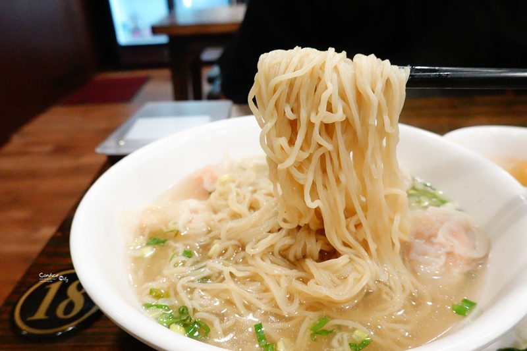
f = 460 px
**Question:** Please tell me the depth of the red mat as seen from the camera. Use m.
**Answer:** 3.14 m

